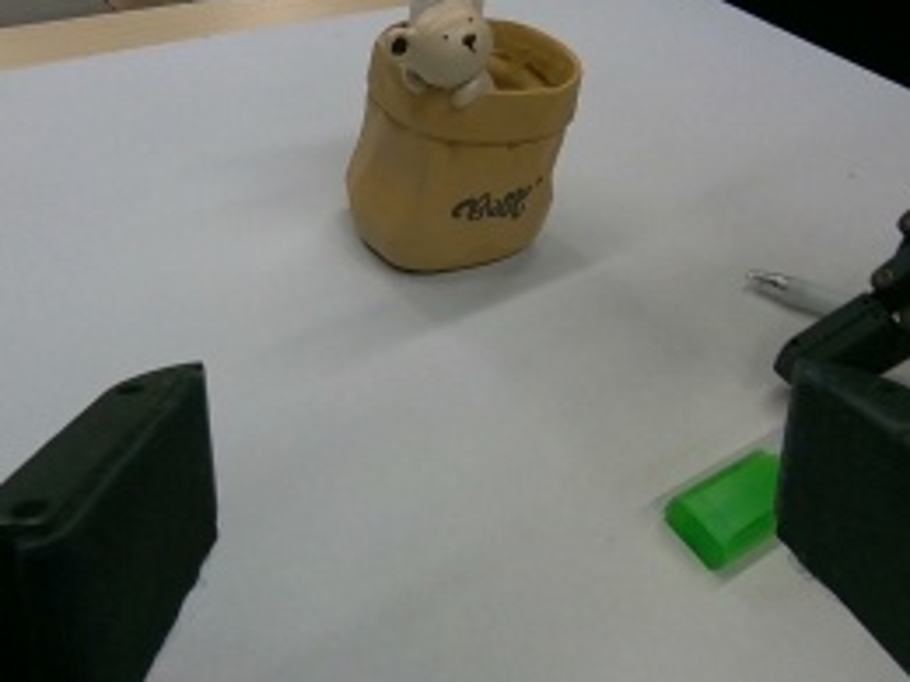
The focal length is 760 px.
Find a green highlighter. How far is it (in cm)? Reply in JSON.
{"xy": [726, 505], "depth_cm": 22.7}
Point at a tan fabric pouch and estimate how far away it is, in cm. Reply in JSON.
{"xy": [460, 155], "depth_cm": 26.9}
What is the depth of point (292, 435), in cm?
24.1
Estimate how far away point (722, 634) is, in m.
0.21
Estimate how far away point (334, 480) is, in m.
0.23
